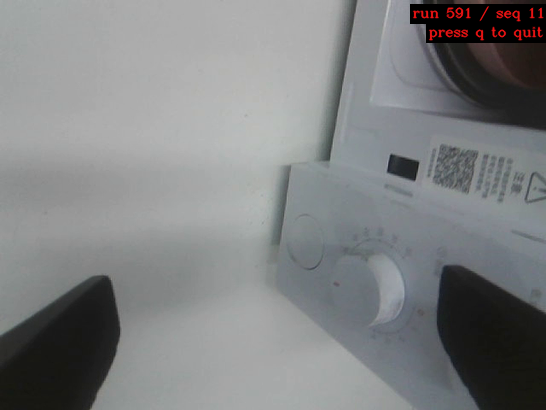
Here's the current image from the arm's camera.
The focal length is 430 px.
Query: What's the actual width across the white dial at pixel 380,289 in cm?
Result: roughly 3.8 centimetres
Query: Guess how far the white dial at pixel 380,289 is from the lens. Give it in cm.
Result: The camera is 20.8 centimetres from the white dial at pixel 380,289.
